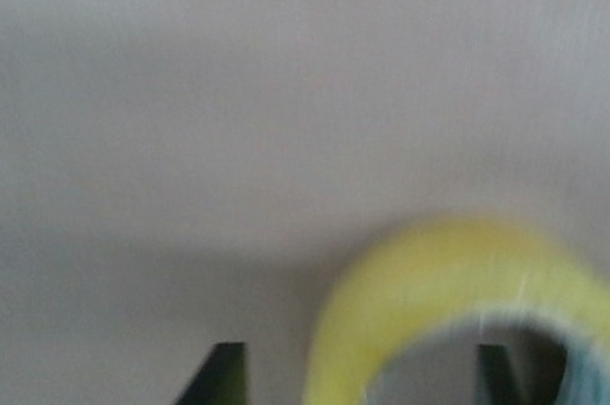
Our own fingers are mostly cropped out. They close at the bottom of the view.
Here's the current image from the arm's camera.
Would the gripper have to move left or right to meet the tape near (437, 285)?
right
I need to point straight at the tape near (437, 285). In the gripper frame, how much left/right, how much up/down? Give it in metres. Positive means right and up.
(0.020, 0.023)
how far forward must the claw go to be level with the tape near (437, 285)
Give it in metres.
0.023
